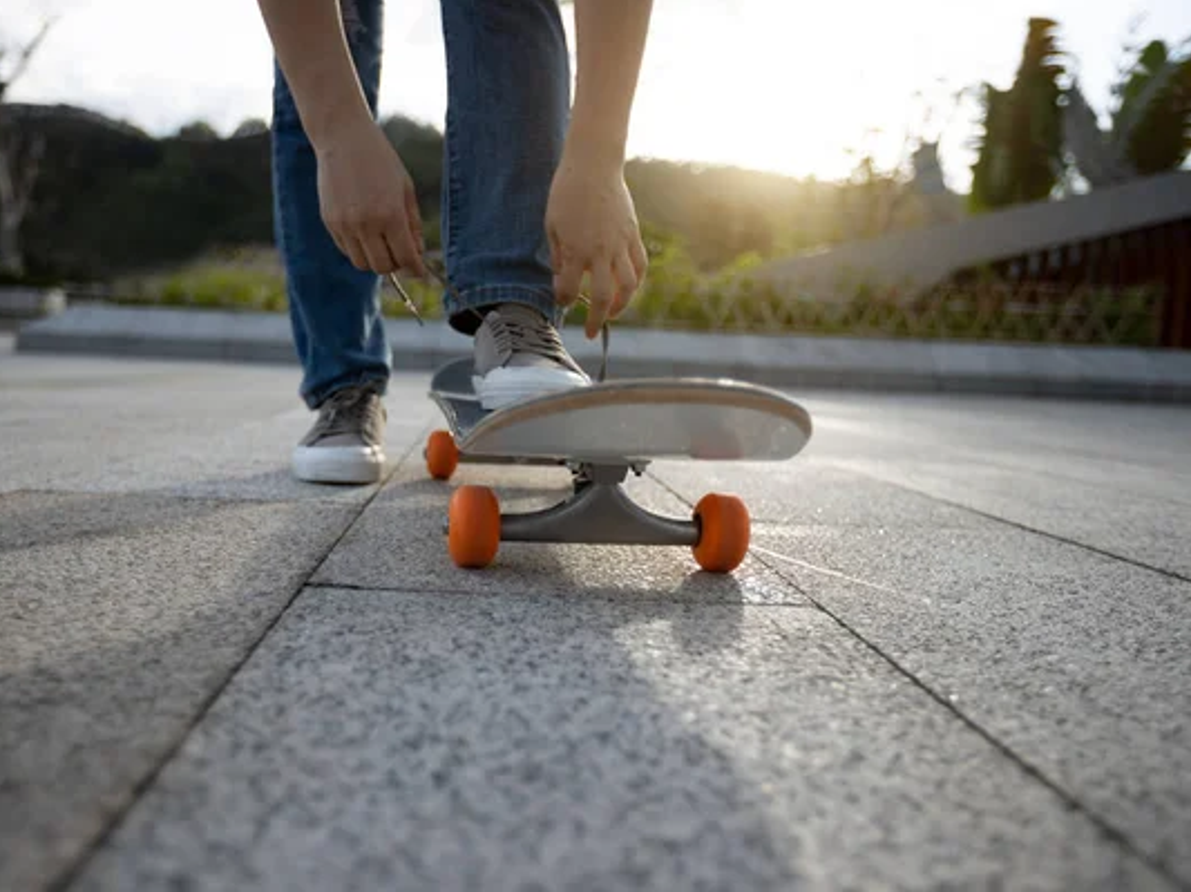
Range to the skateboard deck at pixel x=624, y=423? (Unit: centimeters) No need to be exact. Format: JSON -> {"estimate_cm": 68}
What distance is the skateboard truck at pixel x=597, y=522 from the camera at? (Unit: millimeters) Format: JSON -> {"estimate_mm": 767}
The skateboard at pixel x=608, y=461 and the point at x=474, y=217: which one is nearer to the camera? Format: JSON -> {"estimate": "skateboard at pixel x=608, y=461"}
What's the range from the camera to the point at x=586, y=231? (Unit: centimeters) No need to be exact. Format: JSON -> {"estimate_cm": 77}
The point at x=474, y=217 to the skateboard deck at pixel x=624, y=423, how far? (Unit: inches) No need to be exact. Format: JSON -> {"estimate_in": 12}
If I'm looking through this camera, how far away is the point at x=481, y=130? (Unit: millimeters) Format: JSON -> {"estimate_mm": 913}
